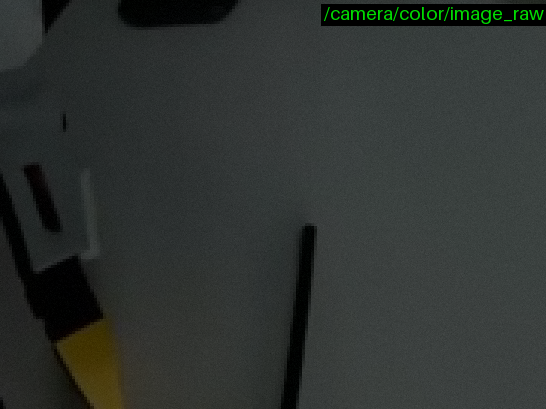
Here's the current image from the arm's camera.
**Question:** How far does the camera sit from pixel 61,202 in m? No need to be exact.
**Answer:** 0.12 m.

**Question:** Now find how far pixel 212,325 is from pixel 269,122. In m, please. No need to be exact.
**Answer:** 0.12 m.

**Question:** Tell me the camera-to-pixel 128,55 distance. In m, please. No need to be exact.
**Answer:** 0.28 m.

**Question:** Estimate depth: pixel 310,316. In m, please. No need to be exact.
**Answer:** 0.17 m.

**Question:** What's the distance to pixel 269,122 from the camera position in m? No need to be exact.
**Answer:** 0.24 m.

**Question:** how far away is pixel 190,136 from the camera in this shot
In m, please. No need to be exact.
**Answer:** 0.23 m.

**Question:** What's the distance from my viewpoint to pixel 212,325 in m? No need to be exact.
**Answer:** 0.16 m.

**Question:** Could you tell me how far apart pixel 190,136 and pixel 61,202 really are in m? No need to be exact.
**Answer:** 0.11 m.

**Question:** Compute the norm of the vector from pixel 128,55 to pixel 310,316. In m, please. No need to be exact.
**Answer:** 0.22 m.

